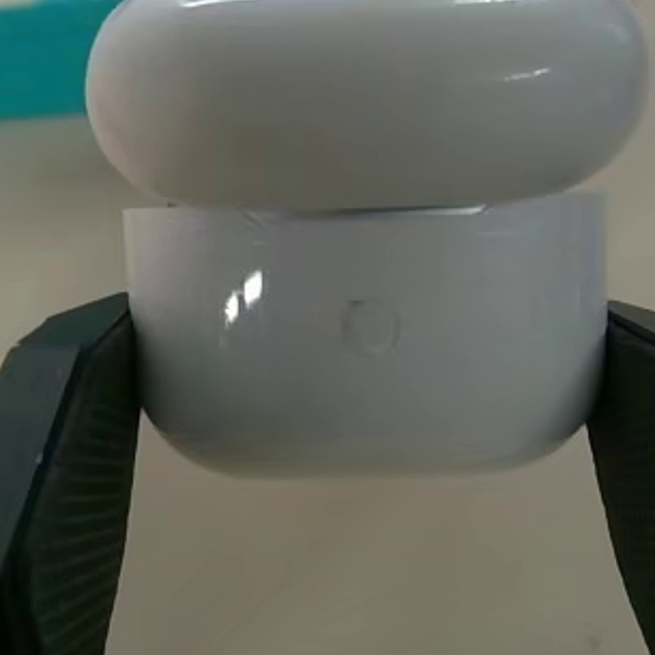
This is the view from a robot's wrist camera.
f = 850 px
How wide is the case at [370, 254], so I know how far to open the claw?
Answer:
2.7 centimetres
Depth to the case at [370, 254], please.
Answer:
8.2 centimetres
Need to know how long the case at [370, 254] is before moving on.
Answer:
4.9 centimetres
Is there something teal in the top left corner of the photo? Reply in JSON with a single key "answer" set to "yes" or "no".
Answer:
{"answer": "yes"}
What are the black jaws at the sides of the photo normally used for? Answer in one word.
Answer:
Gripping
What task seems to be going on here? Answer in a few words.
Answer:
Picking up a white earbud case
